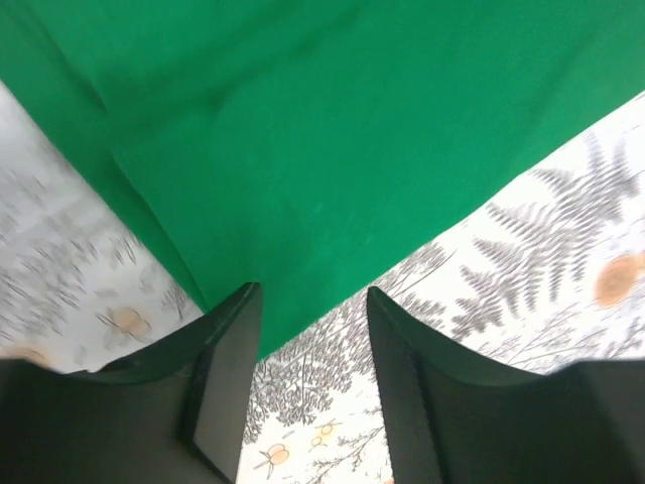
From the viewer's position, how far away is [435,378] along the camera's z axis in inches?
2.60

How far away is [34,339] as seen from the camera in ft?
0.518

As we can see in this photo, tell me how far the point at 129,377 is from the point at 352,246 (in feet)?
0.445

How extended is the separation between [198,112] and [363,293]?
0.117 metres

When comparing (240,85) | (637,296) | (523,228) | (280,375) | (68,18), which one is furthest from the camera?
(637,296)

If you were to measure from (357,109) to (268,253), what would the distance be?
73 millimetres

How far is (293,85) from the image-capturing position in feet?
0.508

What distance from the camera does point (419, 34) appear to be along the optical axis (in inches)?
6.51

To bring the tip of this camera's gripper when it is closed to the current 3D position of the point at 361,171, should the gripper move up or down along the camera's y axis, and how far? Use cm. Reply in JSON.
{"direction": "up", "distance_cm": 5.1}

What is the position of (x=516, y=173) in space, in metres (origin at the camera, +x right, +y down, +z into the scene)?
(0.107, -0.038, 0.208)

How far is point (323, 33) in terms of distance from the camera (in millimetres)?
152

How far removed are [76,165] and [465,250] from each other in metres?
0.189

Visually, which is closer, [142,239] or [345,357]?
[142,239]

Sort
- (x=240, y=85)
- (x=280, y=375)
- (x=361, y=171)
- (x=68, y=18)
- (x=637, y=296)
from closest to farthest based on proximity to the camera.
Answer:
(x=68, y=18)
(x=240, y=85)
(x=361, y=171)
(x=280, y=375)
(x=637, y=296)

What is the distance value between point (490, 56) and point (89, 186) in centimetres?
18.0

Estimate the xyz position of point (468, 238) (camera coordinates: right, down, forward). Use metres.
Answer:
(0.084, -0.004, 0.216)

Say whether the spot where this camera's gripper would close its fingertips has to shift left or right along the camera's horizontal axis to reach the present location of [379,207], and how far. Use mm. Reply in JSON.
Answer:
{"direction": "right", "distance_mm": 32}

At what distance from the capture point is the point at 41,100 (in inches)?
5.14

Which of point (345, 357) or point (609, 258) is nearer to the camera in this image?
point (345, 357)

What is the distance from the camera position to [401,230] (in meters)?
0.195

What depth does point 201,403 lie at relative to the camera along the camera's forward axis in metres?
0.076

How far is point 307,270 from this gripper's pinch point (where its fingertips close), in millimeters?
36

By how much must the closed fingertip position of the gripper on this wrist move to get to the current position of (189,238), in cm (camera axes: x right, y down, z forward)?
(-5.0, -2.1, 1.3)

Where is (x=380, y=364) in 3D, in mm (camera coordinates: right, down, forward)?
(19, 34, 114)

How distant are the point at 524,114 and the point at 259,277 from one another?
0.505ft

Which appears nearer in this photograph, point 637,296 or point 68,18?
point 68,18

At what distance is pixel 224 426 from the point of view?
94 mm
